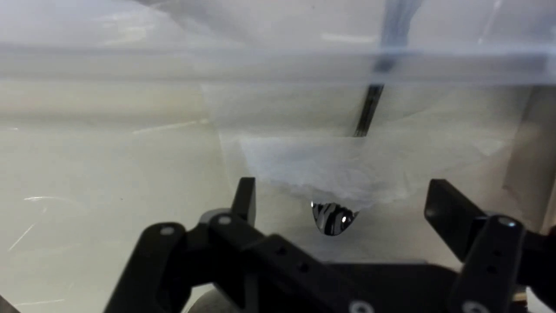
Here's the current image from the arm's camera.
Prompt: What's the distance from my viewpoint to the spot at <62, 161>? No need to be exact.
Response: approximately 9 in

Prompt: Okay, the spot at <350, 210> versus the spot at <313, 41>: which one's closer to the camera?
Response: the spot at <313, 41>

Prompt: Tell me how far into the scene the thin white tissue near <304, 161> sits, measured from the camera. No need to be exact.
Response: approximately 8 in

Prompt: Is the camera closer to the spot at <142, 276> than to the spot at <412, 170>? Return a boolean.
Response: true

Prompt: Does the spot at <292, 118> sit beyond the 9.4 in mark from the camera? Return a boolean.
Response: false

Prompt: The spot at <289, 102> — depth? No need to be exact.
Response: approximately 7 in

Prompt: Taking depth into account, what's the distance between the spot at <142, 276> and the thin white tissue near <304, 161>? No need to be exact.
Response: approximately 5 in

